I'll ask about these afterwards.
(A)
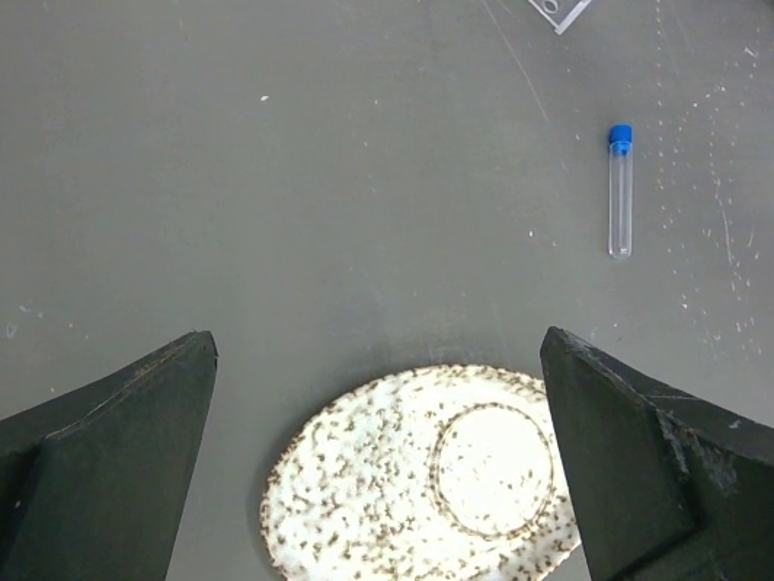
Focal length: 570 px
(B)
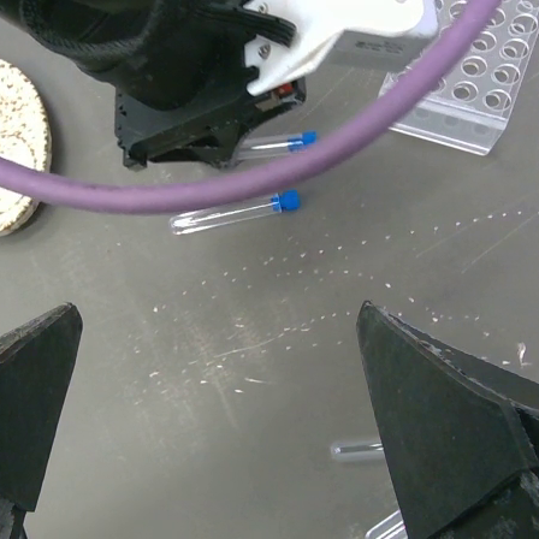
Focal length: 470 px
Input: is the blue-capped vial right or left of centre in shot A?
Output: right
